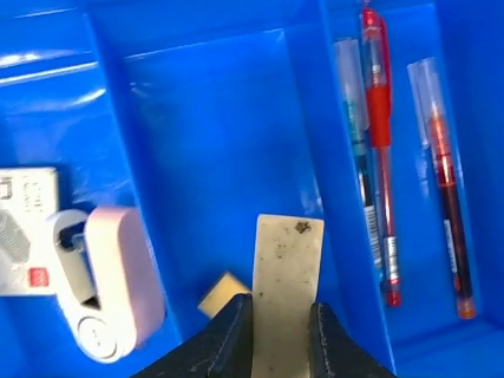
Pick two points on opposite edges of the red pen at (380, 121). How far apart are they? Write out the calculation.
Actual size ~ 14.9 cm
Endpoints: (373, 10), (392, 306)
Size in pixels = sqrt((392 - 373)**2 + (306 - 10)**2) = 297 px
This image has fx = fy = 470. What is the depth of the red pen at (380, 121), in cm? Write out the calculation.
Distance from the camera = focal length * actual size / size in pixels = 470 * 14.9 / 297 = 23.6 cm
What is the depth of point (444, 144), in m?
0.242
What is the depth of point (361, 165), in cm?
23.4
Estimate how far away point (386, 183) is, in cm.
23.8
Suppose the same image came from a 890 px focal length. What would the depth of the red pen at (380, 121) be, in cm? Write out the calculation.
Distance from the camera = focal length * actual size / size in pixels = 890 * 14.9 / 297 = 44.6 cm
